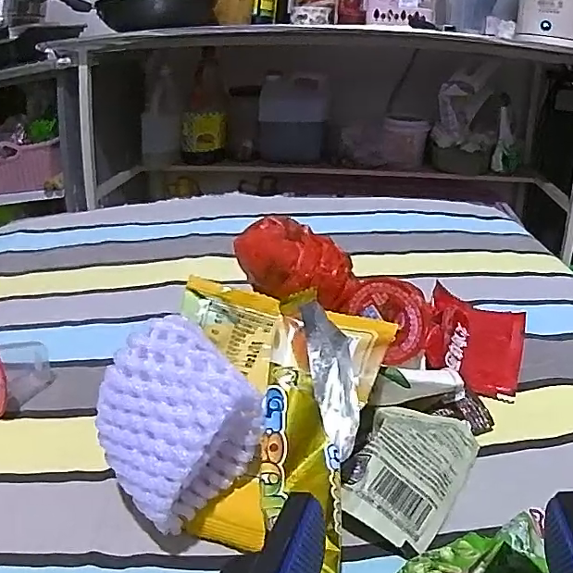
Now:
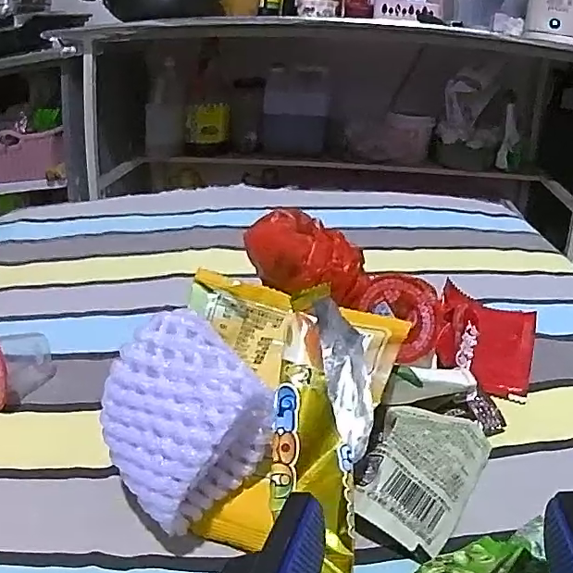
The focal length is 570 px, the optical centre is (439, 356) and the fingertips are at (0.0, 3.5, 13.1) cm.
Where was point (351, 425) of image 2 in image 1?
[338, 425]
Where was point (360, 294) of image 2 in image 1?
[349, 298]
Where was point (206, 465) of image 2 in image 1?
[198, 465]
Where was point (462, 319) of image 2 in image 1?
[451, 321]
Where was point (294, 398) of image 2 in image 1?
[282, 399]
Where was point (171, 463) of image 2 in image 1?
[164, 464]
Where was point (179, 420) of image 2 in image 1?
[172, 422]
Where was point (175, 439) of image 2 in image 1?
[168, 440]
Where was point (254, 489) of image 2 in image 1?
[245, 488]
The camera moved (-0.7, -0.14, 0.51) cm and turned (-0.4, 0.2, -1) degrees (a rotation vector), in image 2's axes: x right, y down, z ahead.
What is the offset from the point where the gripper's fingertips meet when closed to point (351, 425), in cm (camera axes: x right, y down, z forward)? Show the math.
In image 1: (338, 425)
Lens distortion: small
Without the rotation = (338, 425) rotated by (0.4, -0.2, 1) degrees = (335, 419)
Disparity in x = 335 - 351 = -16 px
Pixels from centre = 335 - 439 = -104 px
Depth = (focal length * move right - pixels from centre * move ahead) / disparity = (570 * (-0.7) - (-104) * 0.51) / (-16) = (-399 - (-53.04)) / (-16) = -345.96 / (-16) = 21.6 cm
Right of the camera = (x - centre x) * depth / focal length = (351 - 439) * 21.6 / 570 = -3.3 cm
Down from the camera = (y - centre y) * depth / focal length = (425 - 356) * 21.6 / 570 = 2.6 cm
Offset = (right, down, depth) - fingertips = (-3.3, 2.6, 21.6) - (0.0, 3.5, 13.1) = (-3.3, -0.9, 8.5) cm
Would closing now pinch that exact spot? no
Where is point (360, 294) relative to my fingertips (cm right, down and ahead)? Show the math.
In image 1: (349, 298)
Lens distortion: small
Without the rotation = (349, 298) rotated by (0.4, -0.2, 1) degrees = (348, 292)
Disparity in x = 348 - 360 = -12 px
Pixels from centre = 348 - 439 = -91 px
Depth = (focal length * move right - pixels from centre * move ahead) / disparity = (570 * (-0.7) - (-91) * 0.51) / (-12) = (-399 - (-46.41)) / (-12) = -352.59 / (-12) = 29.4 cm
Right of the camera = (x - centre x) * depth / focal length = (360 - 439) * 29.4 / 570 = -4.1 cm
Down from the camera = (y - centre y) * depth / focal length = (294 - 356) * 29.4 / 570 = -3.2 cm
Offset = (right, down, depth) - fingertips = (-4.1, -3.2, 29.4) - (0.0, 3.5, 13.1) = (-4.1, -6.7, 16.3) cm
Would closing now pinch that exact spot? no
